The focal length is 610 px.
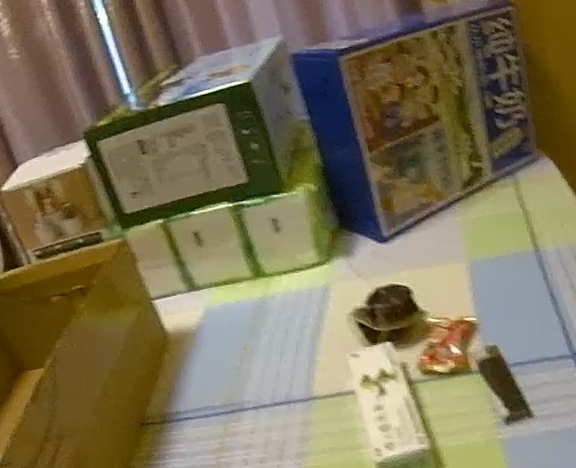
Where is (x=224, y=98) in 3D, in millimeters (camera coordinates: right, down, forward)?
(-69, -146, 650)

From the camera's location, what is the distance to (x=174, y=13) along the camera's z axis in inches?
64.75

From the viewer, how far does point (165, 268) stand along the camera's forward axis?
0.75 meters

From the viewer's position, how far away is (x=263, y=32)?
1.62 m

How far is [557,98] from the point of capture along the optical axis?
83.6cm

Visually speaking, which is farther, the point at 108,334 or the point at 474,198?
the point at 474,198

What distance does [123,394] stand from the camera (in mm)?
536

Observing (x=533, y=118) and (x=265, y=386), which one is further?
(x=533, y=118)

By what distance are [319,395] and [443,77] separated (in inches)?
16.08

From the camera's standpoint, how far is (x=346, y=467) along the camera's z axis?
1.454 ft

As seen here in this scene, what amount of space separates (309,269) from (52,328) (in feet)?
1.00

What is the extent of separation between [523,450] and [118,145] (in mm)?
526

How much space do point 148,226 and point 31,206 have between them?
180 millimetres

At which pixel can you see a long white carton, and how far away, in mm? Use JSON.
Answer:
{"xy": [394, 417], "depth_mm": 438}

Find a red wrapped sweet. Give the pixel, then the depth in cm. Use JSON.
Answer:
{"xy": [446, 345], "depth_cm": 51.3}

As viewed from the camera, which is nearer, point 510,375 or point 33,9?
point 510,375

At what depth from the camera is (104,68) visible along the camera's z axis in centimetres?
170.6

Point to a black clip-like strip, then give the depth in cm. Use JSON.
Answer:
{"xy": [505, 383], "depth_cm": 46.2}

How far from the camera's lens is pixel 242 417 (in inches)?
20.78

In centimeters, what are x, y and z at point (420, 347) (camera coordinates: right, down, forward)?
(11.8, 10.0, 54.1)
